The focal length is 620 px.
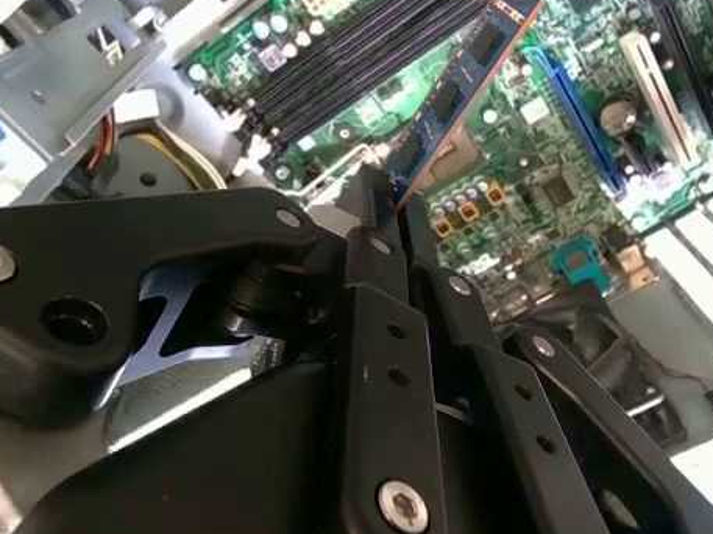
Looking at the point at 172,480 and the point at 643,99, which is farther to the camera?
the point at 643,99

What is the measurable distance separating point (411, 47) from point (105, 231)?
0.261 m

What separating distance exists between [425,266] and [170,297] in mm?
53

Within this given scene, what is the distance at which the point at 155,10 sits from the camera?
0.979ft

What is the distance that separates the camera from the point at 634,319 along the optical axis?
1.137 ft

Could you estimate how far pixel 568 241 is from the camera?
15.33 inches

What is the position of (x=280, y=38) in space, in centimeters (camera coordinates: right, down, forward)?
(-4.0, -11.8, 31.2)

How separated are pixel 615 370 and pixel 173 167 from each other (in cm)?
26.3

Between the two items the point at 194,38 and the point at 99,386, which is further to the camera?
the point at 194,38

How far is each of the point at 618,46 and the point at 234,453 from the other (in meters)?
0.327

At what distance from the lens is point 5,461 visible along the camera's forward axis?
6.5 cm

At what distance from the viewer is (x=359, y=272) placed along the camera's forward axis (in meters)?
0.108

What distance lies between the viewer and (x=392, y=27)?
1.010 ft

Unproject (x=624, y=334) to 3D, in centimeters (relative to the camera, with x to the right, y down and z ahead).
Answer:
(13.2, 3.3, 30.5)

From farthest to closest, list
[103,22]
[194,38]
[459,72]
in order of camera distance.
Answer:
[194,38] > [103,22] > [459,72]

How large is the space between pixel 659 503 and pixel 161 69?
31.7 centimetres

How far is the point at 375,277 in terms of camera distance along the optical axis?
109 mm

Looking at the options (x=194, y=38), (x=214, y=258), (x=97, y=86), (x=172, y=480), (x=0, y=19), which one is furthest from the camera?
(x=194, y=38)

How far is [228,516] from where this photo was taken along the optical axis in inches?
2.48

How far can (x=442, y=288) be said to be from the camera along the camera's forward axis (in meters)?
0.118

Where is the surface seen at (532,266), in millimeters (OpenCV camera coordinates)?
(113, -1, 396)

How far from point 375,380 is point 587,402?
0.045 meters
